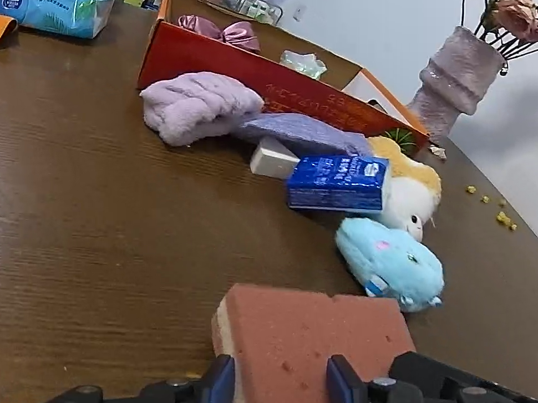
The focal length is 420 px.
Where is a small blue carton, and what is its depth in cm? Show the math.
Pixel: (338, 183)
Edges: (286, 179), (383, 187)
Span in the image = sqrt((383 - 286)**2 + (187 - 179)**2) = 97 px
Physical span ~ 7.6 cm
Distance from the camera = focal length * physical span / span in the image = 420 * 7.6 / 97 = 32.9 cm
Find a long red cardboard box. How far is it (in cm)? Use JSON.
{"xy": [263, 83], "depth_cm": 37.6}
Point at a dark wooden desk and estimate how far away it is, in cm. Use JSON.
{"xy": [8, 236], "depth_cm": 17.9}
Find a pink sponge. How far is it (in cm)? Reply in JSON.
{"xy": [307, 358], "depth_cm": 16.9}
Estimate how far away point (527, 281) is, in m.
0.514
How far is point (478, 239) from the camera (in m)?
0.521
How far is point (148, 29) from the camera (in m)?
0.502
